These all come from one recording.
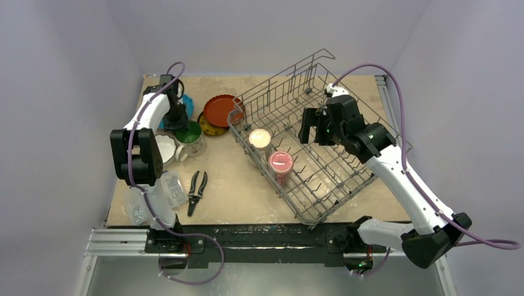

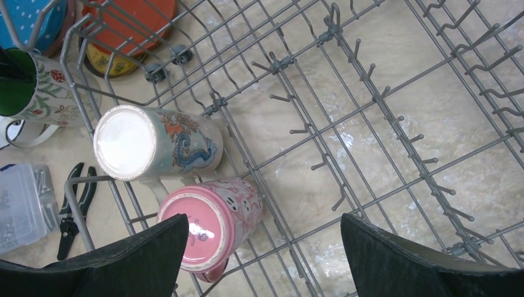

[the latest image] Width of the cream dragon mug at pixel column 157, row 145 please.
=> It measures about 0.088 m.
